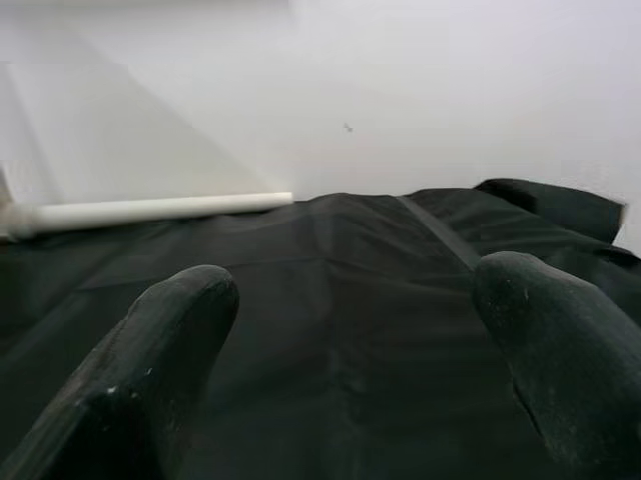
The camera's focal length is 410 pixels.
> Is it the spot at (268, 400) or the spot at (462, 78) that's farther from the camera? Answer in JSON.
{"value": "spot at (462, 78)"}
> Is it the spot at (590, 382) or the spot at (104, 278) that's farther from the camera? Answer in JSON.
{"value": "spot at (104, 278)"}
> Is it the spot at (317, 188) or the spot at (158, 227) that's farther from the camera? Answer in JSON.
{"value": "spot at (317, 188)"}
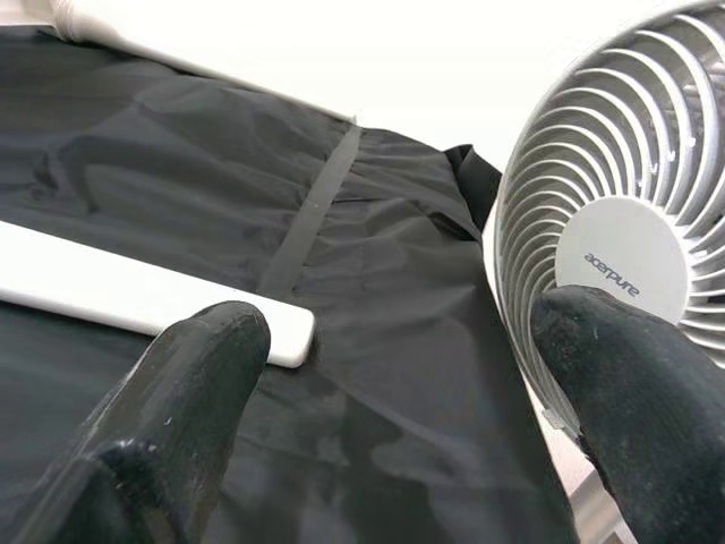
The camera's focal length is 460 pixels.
> Is it the spot at (96, 139) or the spot at (309, 99) that's farther from the camera? Answer in JSON.
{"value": "spot at (309, 99)"}
> Is it the spot at (468, 357) or the spot at (406, 27) that's farther from the camera? Answer in JSON.
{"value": "spot at (406, 27)"}
> Is it the spot at (350, 136) or the spot at (363, 332) that's farther from the camera? Answer in JSON.
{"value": "spot at (350, 136)"}
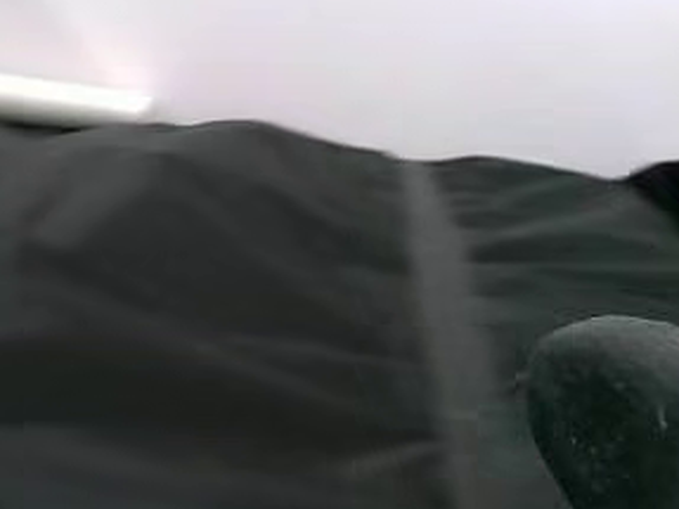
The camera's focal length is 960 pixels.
> Is it the spot at (79, 107) or the spot at (632, 282) that's farther from the camera? Answer in JSON.
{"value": "spot at (79, 107)"}
> Is it the spot at (505, 3) or the spot at (564, 346) that's farther from the camera? Answer in JSON.
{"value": "spot at (505, 3)"}
> Is it the spot at (199, 22) or the spot at (211, 256) that's farther from the camera? Answer in JSON.
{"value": "spot at (199, 22)"}
